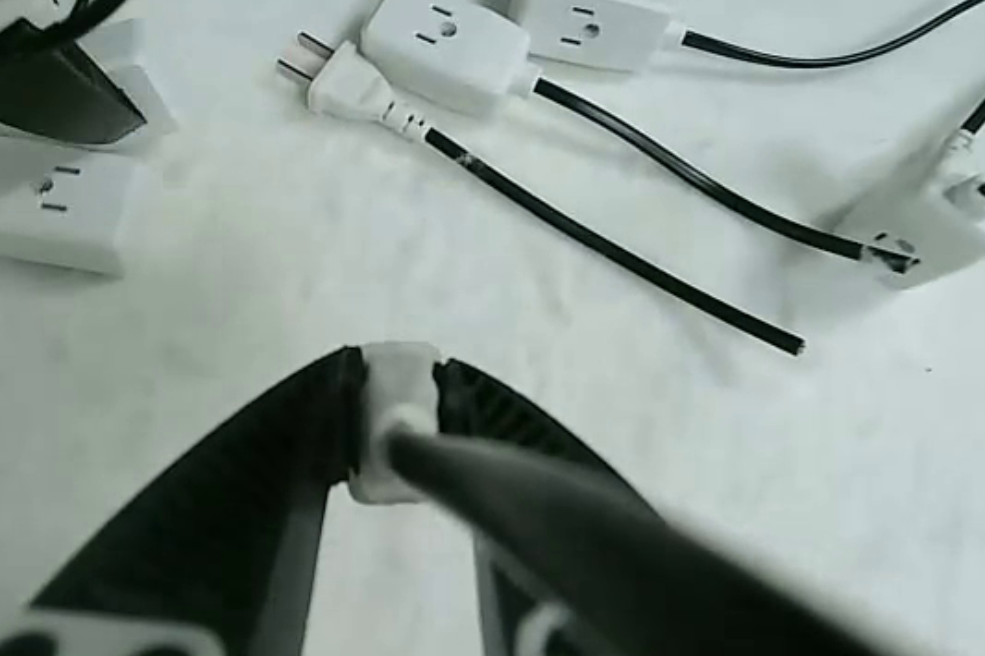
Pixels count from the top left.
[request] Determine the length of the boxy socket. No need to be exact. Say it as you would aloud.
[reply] Five centimetres
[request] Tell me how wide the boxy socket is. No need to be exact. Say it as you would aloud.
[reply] Three centimetres
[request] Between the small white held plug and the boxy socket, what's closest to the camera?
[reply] The small white held plug
